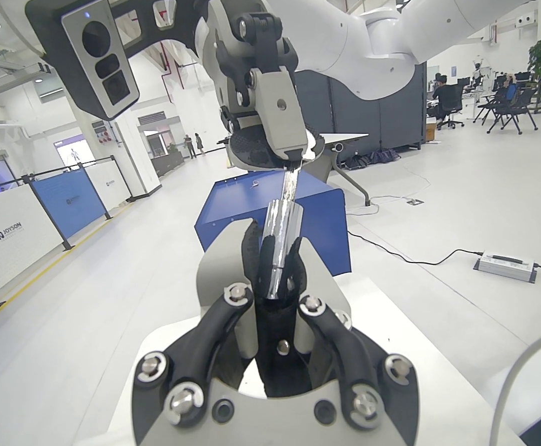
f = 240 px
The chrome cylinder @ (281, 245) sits 0.11 m from the camera.
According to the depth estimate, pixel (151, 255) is 2.67 m from the camera.
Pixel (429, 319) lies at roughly 1.13 m from the camera.
